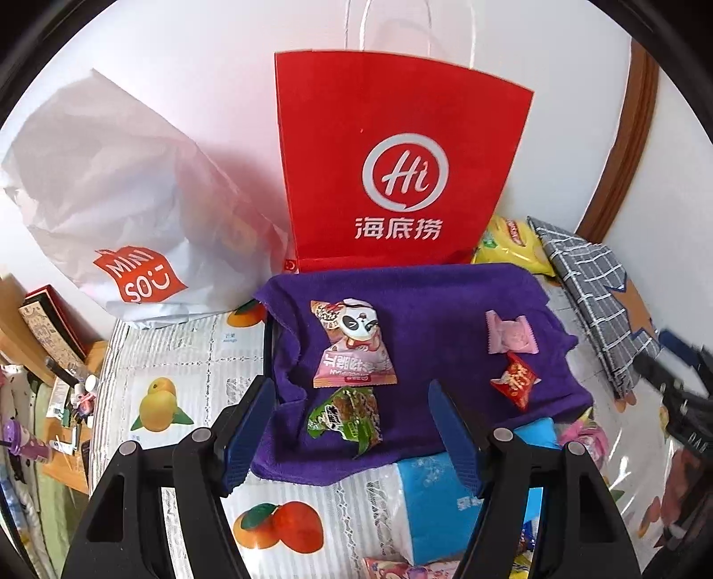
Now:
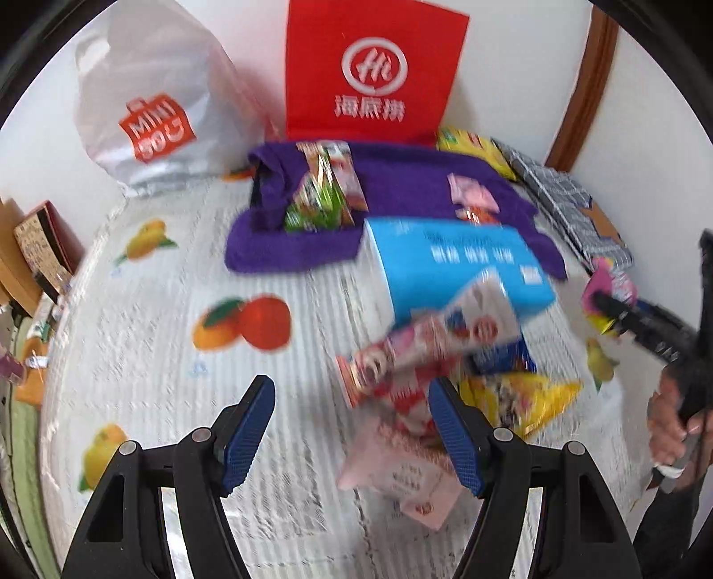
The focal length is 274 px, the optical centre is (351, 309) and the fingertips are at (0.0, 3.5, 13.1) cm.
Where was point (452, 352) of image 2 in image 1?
out of view
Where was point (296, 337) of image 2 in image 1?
[328, 543]
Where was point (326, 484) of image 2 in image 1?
out of view
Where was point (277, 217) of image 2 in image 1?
[298, 413]
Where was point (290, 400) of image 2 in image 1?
out of view
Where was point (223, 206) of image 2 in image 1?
[234, 364]
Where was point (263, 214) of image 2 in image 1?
[282, 416]
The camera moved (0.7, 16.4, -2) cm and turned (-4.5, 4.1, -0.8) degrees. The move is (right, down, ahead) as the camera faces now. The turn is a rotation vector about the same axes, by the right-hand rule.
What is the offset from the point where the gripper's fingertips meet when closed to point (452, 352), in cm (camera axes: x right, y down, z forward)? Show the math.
Same point in image 1: out of view, so can't triangulate
Depth: about 14.7 cm
Right of the camera: about 5.7 cm
Down from the camera: about 2.5 cm
From the fingertips = (right, down, depth) - fingertips = (5.7, 2.5, 14.7) - (0.0, 3.5, 13.1) = (5.7, -1.0, 1.6) cm
Is that point where the fingertips would close? no
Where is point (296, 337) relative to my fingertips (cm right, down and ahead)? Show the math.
Same point in image 1: (328, 543)
Lens distortion: too large to triangulate
Depth: about 20.3 cm
Right of the camera = (x - centre x) * depth / focal length = (296 - 351) * 20.3 / 274 = -4.1 cm
Down from the camera = (y - centre y) * depth / focal length = (337 - 309) * 20.3 / 274 = 2.1 cm
From the fingertips = (right, down, depth) - fingertips = (-4.1, 2.1, 20.3) - (0.0, 3.5, 13.1) = (-4.1, -1.4, 7.2) cm
Is that point where the fingertips would close? no
